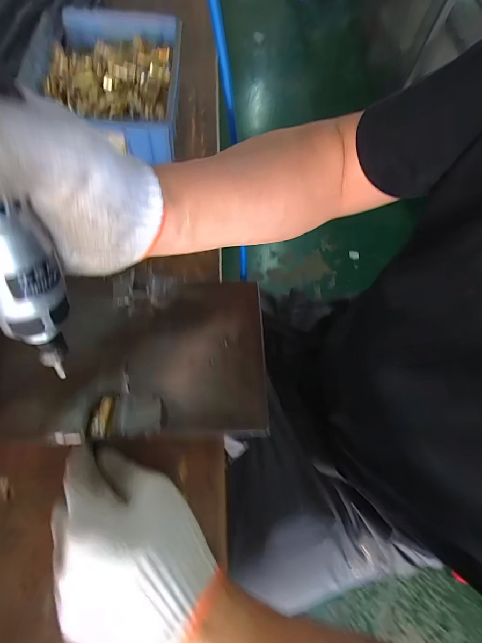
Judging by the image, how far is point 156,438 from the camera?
28.7 centimetres

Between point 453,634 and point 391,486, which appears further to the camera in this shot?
point 453,634

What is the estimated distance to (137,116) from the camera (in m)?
0.42

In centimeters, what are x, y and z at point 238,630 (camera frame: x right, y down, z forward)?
(-0.3, 19.1, 19.5)

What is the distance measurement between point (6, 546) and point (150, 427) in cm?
14.7

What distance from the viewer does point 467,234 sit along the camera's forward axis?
0.744ft

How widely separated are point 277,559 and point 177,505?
194 millimetres

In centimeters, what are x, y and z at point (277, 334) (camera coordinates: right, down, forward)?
(5.9, 2.1, 51.8)

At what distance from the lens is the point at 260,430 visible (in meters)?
0.30

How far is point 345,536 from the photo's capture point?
0.38 m

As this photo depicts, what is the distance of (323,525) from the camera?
38.0 cm

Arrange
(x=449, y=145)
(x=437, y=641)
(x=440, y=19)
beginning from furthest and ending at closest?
(x=440, y=19), (x=437, y=641), (x=449, y=145)

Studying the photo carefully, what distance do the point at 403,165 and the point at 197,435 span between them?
29.7cm

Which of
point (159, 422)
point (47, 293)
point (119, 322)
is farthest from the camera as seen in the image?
point (119, 322)

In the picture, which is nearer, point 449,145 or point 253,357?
point 449,145

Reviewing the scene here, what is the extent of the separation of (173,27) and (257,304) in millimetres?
508

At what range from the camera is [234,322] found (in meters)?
0.35

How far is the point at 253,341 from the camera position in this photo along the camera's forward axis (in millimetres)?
340

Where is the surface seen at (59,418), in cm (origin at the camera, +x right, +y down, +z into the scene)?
(-17.0, 9.0, 28.0)

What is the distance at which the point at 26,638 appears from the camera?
23.3 centimetres

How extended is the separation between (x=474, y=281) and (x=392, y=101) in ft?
0.54

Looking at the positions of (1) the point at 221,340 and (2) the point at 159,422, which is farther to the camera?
(1) the point at 221,340

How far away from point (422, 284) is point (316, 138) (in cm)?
15.9
